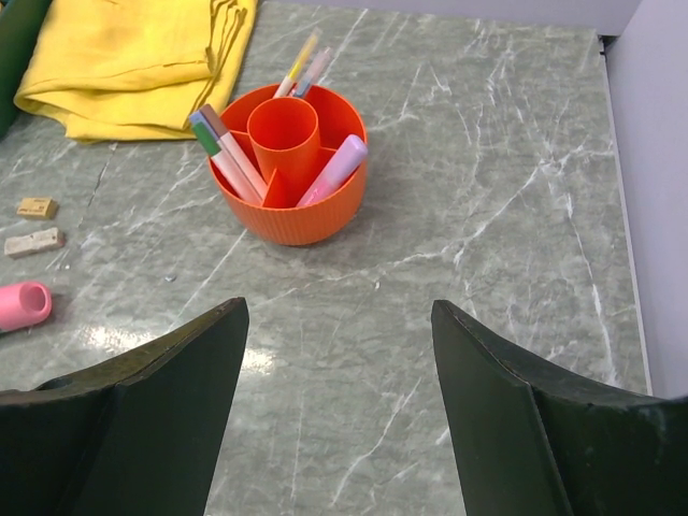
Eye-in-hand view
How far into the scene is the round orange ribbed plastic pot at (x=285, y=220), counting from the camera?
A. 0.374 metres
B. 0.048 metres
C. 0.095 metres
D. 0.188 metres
A
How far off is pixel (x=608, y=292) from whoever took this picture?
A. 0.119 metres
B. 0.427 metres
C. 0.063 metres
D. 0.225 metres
B
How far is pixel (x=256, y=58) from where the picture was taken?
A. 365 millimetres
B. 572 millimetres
B
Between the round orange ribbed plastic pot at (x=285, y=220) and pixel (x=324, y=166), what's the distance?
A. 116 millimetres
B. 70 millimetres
B
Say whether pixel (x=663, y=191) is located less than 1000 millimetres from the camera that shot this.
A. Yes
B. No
A
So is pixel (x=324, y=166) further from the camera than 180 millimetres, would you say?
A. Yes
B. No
A
